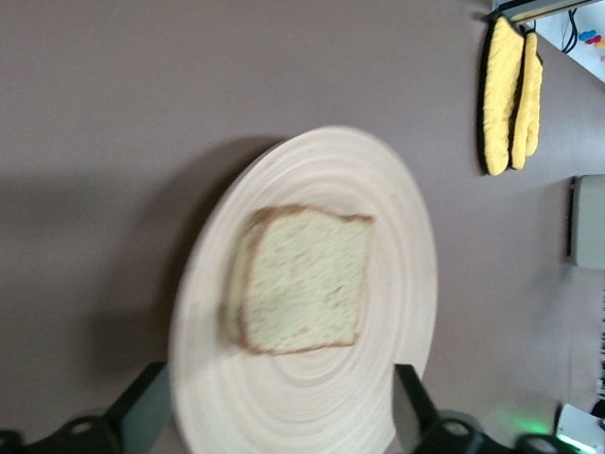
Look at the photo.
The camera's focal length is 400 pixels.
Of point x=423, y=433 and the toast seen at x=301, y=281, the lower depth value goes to point x=423, y=433.
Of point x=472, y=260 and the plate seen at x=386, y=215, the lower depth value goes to the plate seen at x=386, y=215.
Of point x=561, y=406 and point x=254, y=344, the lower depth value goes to point x=254, y=344.
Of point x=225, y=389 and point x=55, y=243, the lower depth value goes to point x=55, y=243.
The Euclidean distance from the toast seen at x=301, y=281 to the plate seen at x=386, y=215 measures thirteen centimetres.
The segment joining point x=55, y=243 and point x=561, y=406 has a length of one hundred thirty-four centimetres.
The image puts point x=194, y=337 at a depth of twenty-three centimetres.
